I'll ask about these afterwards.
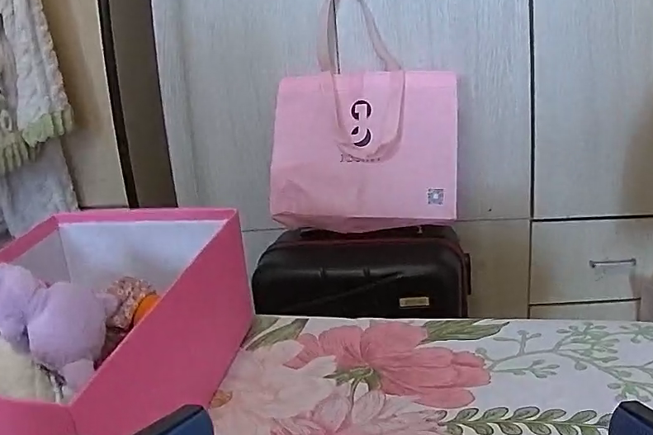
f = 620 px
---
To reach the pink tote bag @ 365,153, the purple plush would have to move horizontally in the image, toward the right.
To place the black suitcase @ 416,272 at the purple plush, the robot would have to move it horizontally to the left in the image.
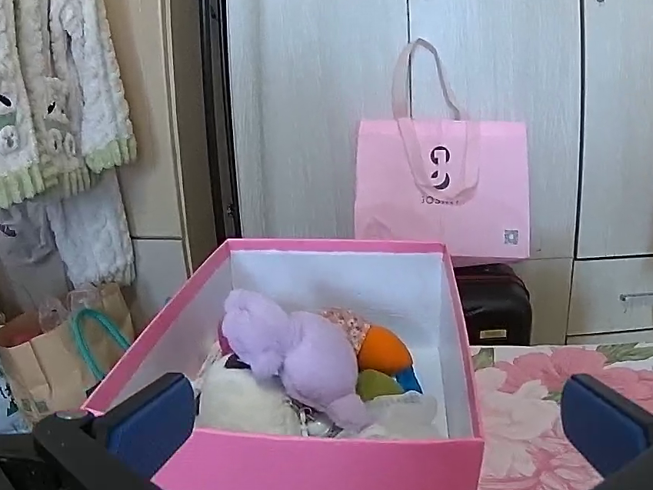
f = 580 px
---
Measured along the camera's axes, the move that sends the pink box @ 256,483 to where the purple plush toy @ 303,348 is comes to 12 millimetres to the right, 49 millimetres up and 107 millimetres forward.
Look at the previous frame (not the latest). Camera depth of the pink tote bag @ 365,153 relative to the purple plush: farther.
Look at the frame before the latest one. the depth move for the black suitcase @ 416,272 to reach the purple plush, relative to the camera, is closer
